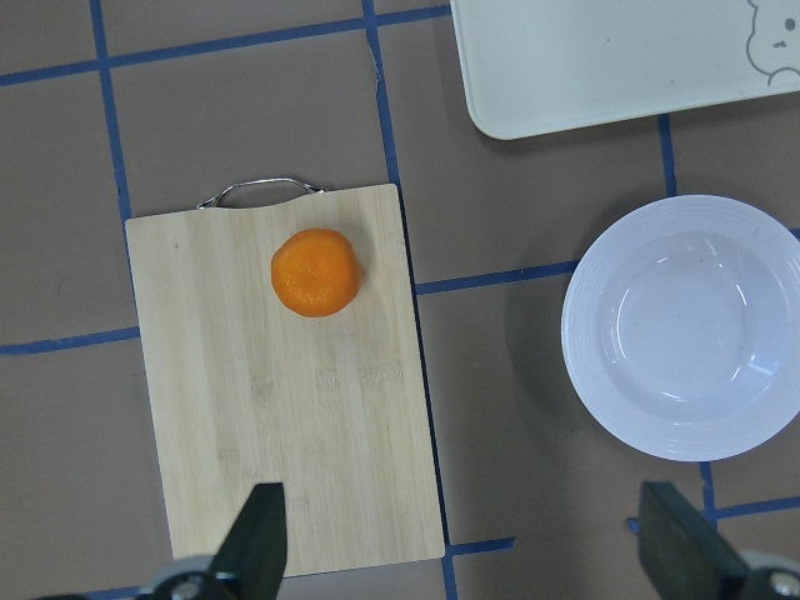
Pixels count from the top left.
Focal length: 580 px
camera-to-orange at (x=315, y=268) distance	17.6 inches
the orange at (x=315, y=268) width estimate	2.7 inches
distance from camera to the plate at (x=681, y=315)	20.2 inches
the plate at (x=681, y=315) distance from the orange at (x=315, y=268)	12.7 inches
